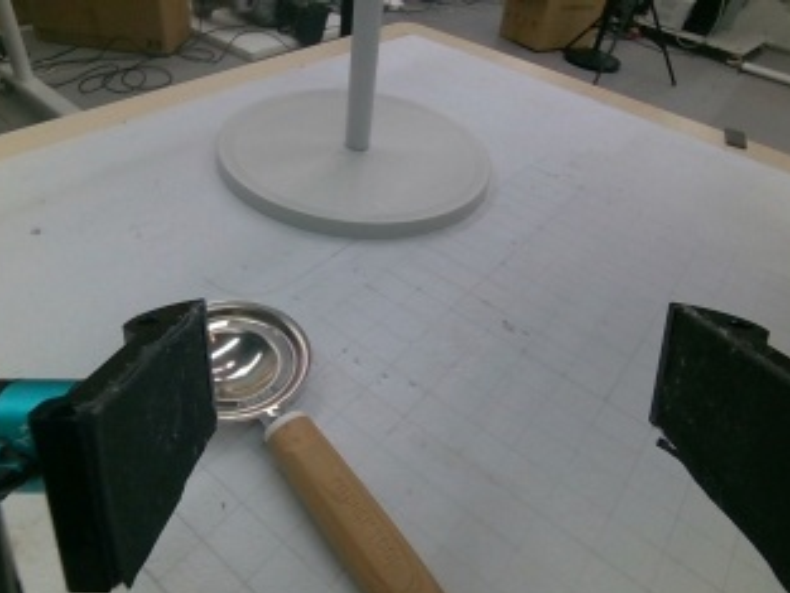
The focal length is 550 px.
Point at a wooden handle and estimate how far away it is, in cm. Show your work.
Pixel: (369, 543)
Opposite edges: (326, 538), (375, 502)
Size in pixels = √((375 − 326)² + (538 − 502)²) = 61 px
Physical size ≈ 2.2 cm
Depth = focal length × physical size / size in pixels = 550 × 2.2 / 61 = 19.8 cm
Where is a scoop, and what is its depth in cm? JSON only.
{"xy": [261, 352], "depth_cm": 26.2}
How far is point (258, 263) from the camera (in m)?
0.33
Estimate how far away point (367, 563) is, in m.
0.19
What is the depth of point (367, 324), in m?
0.30
